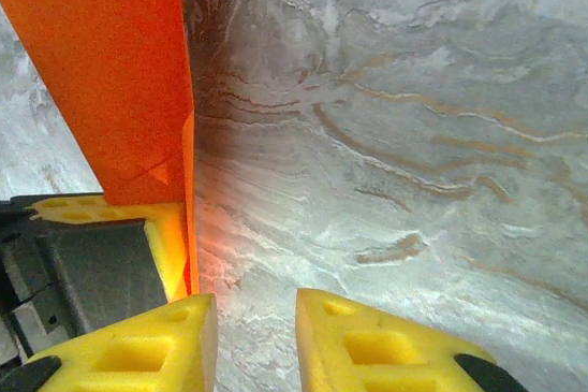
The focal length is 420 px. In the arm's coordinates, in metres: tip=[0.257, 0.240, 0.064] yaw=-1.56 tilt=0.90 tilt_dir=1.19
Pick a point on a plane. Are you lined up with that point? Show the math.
Plane: pixel (90, 34)
Going straight down, the gripper lands at: (380, 254)
Offset right in the picture: about -0.090 m
Offset up in the picture: about 0.071 m
Picture right, in the arm's axes = (cos(yaw), sin(yaw)) = (cos(-1.56), sin(-1.56)) = (0.011, -1.000)
Picture up, in the arm's axes = (-sin(yaw), cos(yaw)) = (1.000, 0.011)
Move = offset right * picture right + offset up * picture up = -0.090 * (0.011, -1.000) + 0.071 * (1.000, 0.011) = (0.070, 0.091) m
New position = tip + move = (0.257, 0.240) + (0.070, 0.091) = (0.327, 0.331) m
Length of the move = sqrt(0.070^2 + 0.091^2) = 0.115 m
Lined up (within 0.02 m)? 0.115 >= 0.02, so no
